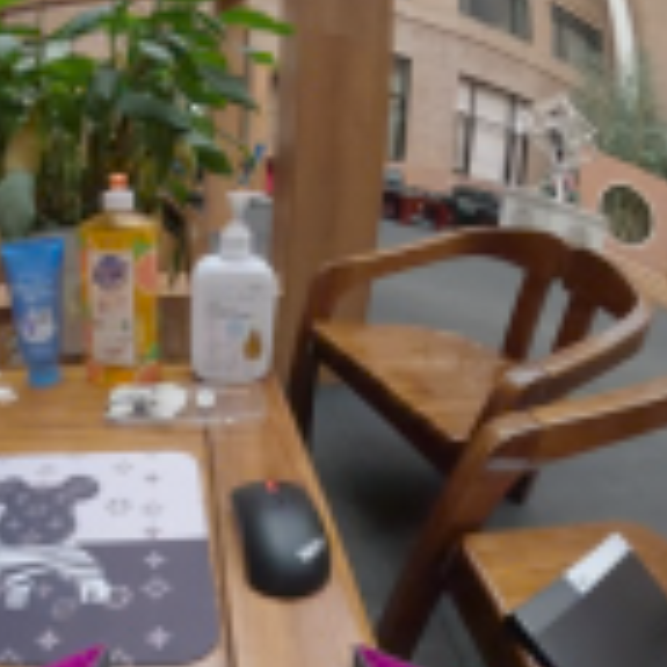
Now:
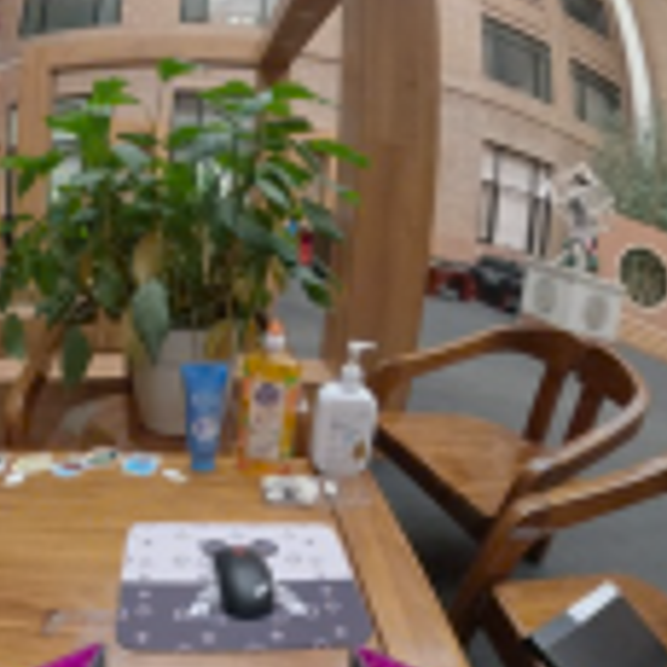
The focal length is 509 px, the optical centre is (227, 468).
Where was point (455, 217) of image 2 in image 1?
[428, 147]
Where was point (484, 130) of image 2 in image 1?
[459, 64]
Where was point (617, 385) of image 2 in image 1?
[613, 295]
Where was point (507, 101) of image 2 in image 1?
[484, 37]
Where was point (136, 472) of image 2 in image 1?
out of view
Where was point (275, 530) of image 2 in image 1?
[105, 462]
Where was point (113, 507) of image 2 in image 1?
out of view
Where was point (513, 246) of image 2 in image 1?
[489, 178]
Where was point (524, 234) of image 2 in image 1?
[502, 167]
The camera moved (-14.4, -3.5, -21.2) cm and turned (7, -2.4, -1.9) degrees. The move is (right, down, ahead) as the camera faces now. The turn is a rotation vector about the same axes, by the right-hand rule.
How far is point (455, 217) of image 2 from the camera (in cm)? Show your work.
In image 1: (428, 147)
Lens distortion: too large to triangulate
Depth ≈ 653.8 cm
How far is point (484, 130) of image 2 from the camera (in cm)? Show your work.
In image 1: (459, 64)
Lens distortion: too large to triangulate
Depth ≈ 577.3 cm
